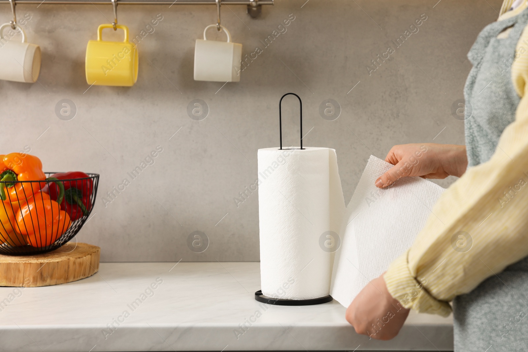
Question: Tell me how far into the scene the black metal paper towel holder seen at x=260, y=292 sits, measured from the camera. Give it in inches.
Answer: It's 36.7 in away.

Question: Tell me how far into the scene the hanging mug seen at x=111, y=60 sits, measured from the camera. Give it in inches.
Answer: It's 40.8 in away.

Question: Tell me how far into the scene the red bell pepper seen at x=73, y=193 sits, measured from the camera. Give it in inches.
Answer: It's 41.4 in away.

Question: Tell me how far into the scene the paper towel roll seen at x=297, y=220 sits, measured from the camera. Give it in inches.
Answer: It's 34.5 in away.

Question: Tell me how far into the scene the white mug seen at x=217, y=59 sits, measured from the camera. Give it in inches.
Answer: It's 40.8 in away.

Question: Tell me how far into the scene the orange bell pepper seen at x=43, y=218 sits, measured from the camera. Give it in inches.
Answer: It's 39.1 in away.

